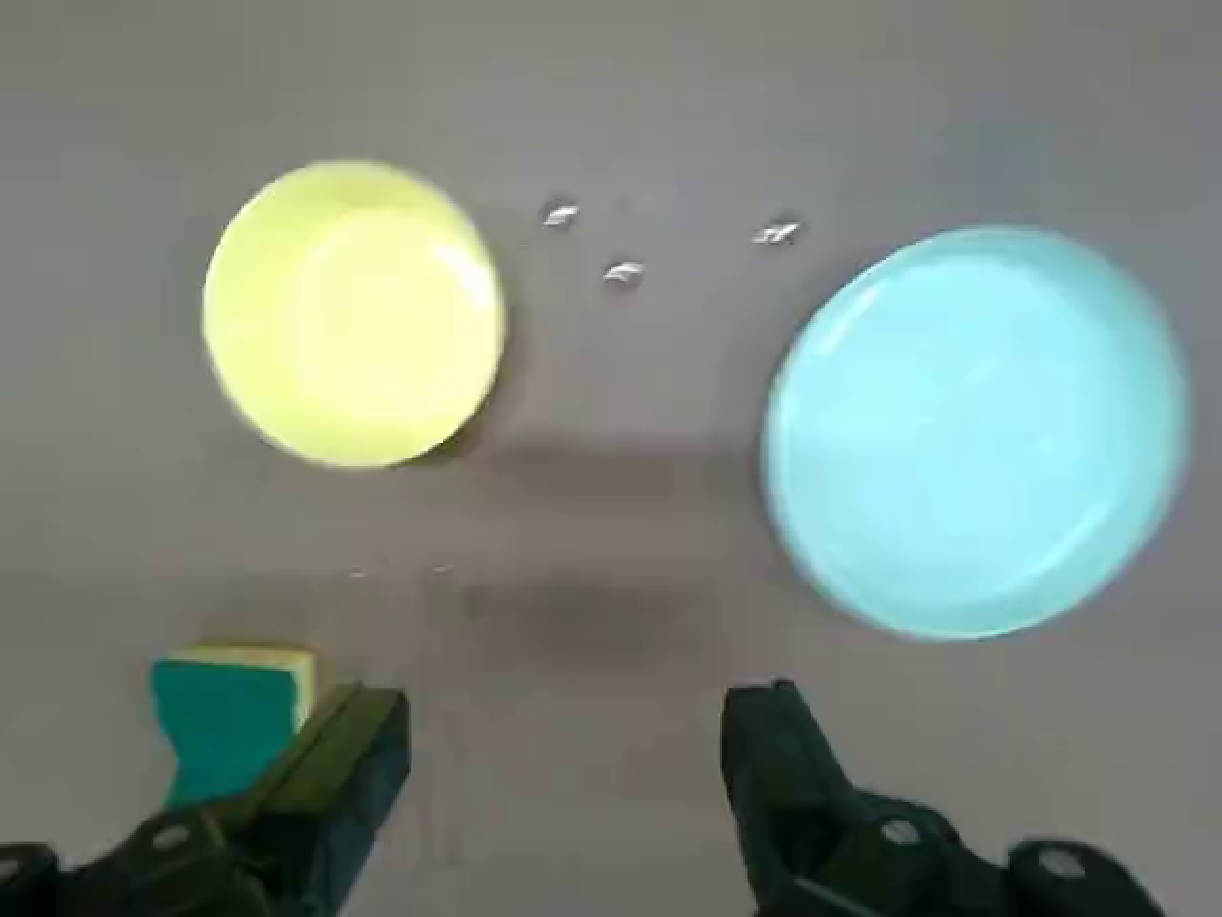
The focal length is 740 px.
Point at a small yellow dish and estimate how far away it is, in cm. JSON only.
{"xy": [354, 306], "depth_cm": 33.1}
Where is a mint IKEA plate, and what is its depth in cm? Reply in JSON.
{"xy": [974, 444], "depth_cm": 34.6}
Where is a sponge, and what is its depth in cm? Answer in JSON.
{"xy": [235, 702], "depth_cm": 34.3}
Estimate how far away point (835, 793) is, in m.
0.099
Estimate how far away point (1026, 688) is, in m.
0.369
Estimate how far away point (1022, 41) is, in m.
0.318
